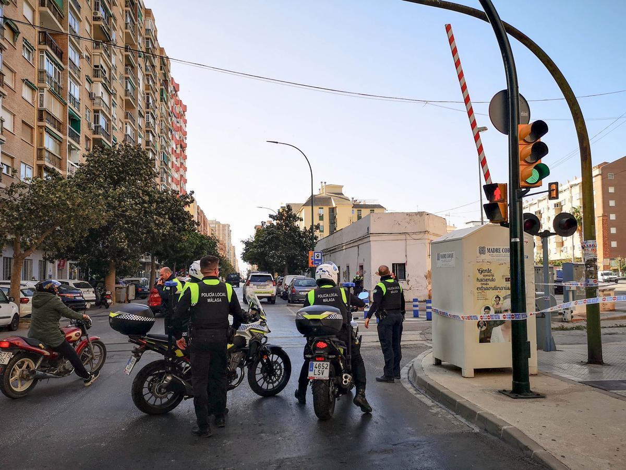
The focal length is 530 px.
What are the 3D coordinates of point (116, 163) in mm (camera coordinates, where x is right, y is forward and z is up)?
(-11539, 31297, 4172)

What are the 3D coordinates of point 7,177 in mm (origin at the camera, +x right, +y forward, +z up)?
(-16798, 29375, 3141)

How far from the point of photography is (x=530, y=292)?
8055 mm

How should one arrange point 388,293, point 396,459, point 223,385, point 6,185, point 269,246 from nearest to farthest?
point 396,459
point 223,385
point 388,293
point 6,185
point 269,246

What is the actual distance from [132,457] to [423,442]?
2.61 meters

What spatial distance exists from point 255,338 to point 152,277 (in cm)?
4592

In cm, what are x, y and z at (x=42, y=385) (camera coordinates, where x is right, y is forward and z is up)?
(-392, 773, -218)

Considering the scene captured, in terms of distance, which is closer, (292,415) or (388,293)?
(292,415)

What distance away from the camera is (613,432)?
196 inches

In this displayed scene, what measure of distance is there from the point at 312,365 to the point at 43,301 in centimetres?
410

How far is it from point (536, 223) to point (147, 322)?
5.32 m

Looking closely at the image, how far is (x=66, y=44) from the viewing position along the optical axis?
3828 cm

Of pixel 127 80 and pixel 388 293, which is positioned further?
pixel 127 80

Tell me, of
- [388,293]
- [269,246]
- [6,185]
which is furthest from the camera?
[269,246]

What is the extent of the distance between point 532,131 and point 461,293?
2.50 metres

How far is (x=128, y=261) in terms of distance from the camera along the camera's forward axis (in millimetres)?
31172

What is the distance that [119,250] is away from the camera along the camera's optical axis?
30.0m

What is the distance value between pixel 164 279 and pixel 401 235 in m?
23.4

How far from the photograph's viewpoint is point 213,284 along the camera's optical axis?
5398 millimetres

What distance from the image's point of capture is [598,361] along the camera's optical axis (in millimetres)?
8641

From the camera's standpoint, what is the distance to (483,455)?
4.64 meters

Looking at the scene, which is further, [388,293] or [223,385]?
[388,293]

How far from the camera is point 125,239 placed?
1146 inches
